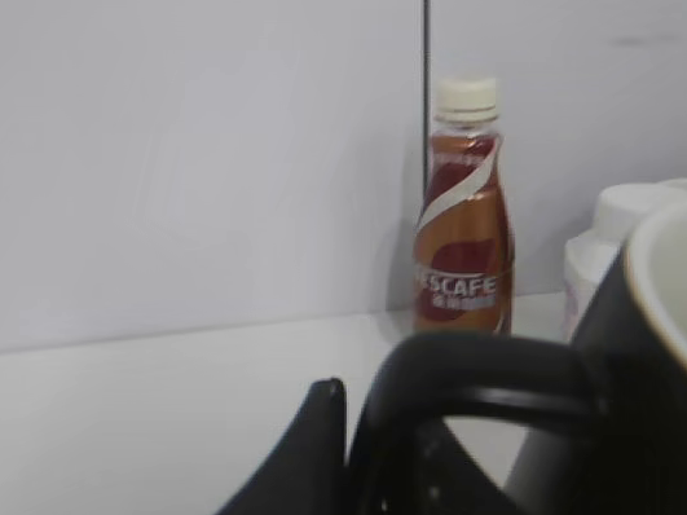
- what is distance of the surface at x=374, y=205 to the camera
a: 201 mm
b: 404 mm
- b
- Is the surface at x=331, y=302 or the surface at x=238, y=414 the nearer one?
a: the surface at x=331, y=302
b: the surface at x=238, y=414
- b
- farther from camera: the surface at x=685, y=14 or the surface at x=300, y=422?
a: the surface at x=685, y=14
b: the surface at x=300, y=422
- a
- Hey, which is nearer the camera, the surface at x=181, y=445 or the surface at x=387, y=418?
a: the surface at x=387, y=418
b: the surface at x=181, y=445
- a
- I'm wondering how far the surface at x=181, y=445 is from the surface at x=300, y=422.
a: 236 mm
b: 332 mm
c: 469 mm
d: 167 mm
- a
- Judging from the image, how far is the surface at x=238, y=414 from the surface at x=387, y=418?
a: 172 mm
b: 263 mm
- b
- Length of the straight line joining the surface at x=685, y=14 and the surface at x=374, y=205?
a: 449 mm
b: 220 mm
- b
